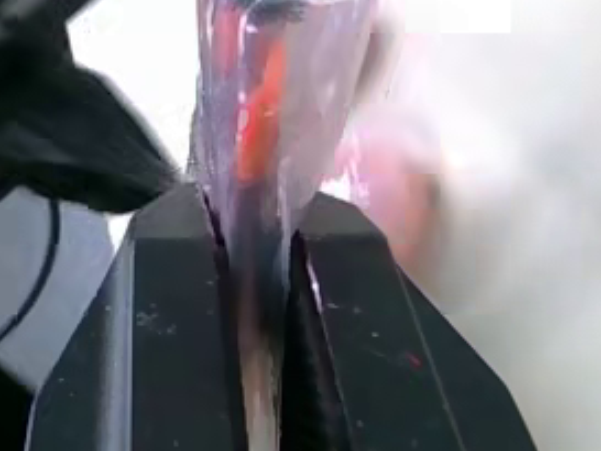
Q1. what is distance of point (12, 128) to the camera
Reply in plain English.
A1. The depth of point (12, 128) is 0.200m.

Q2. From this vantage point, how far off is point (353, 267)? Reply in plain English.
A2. Looking through the camera, point (353, 267) is about 0.075m away.

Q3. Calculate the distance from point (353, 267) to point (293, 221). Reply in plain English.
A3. The real-world distance between point (353, 267) and point (293, 221) is approximately 0.007m.

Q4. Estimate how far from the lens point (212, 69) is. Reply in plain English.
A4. Relative to the camera, point (212, 69) sits at a depth of 0.080m.

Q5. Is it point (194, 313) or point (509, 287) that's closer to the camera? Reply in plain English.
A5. Out of point (194, 313) and point (509, 287), closest to the camera is point (194, 313).

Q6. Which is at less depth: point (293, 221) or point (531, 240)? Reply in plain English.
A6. In the depth comparison of point (293, 221) and point (531, 240), the closer one is point (293, 221).

